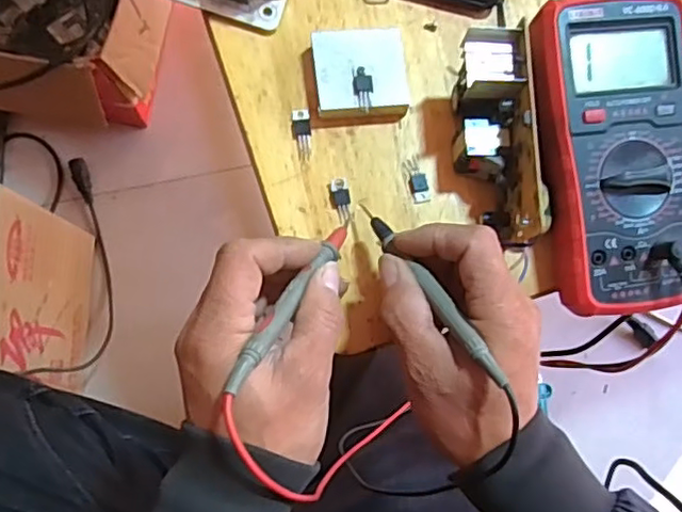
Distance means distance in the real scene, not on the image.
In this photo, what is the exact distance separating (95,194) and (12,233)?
264 millimetres

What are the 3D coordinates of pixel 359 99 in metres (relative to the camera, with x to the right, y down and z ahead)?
(0.013, -0.090, 0.393)

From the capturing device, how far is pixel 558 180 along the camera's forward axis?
0.372 meters

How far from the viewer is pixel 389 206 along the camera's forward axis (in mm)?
403

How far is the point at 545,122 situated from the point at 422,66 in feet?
0.295

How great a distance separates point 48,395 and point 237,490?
0.322 m

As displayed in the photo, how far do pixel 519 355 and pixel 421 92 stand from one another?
186 mm

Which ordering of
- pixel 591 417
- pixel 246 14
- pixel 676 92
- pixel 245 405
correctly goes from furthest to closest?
pixel 591 417
pixel 246 14
pixel 676 92
pixel 245 405

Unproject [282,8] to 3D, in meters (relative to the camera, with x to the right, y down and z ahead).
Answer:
(-0.032, -0.148, 0.418)

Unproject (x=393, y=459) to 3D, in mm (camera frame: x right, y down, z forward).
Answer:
(49, 186, 577)

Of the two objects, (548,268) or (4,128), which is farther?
(4,128)

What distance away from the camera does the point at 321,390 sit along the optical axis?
318mm

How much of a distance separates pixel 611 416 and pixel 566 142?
0.696 metres

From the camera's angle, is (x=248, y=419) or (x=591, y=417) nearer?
(x=248, y=419)

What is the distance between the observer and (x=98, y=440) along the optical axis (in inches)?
22.98

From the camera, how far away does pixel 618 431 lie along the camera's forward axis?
3.008ft

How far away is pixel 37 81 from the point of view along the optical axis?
80.4 centimetres

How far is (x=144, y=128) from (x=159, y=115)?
27 millimetres

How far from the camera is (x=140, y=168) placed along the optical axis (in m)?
0.967

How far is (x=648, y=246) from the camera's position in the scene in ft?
1.182

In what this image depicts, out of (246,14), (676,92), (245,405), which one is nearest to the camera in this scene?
(245,405)

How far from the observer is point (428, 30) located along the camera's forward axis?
422 millimetres

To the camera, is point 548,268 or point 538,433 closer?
point 538,433
